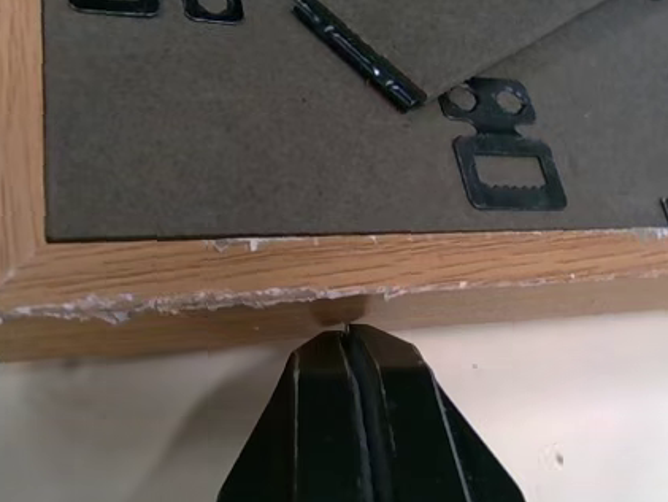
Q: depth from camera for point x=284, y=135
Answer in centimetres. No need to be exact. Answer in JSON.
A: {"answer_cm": 10}
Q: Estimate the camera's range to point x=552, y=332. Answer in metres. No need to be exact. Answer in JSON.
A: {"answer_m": 0.13}
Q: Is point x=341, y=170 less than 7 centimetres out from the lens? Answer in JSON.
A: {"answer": false}
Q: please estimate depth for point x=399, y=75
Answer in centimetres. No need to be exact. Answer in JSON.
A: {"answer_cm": 11}
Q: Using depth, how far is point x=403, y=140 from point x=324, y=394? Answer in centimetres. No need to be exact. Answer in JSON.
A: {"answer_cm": 5}
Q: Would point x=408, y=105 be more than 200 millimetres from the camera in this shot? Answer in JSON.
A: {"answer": false}
